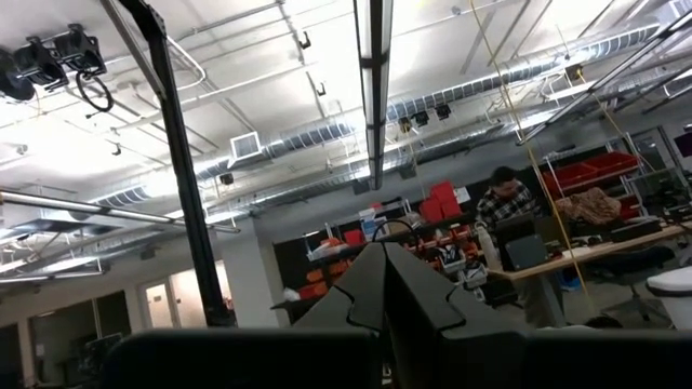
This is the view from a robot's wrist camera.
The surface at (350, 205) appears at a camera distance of 505 centimetres.
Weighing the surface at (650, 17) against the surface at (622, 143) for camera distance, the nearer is the surface at (650, 17).
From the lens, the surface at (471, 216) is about 254 centimetres away.
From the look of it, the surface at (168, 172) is 409 centimetres from the camera.
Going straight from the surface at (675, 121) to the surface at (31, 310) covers 858 centimetres.
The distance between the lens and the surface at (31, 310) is 466 centimetres.
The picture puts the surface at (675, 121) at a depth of 421 centimetres.
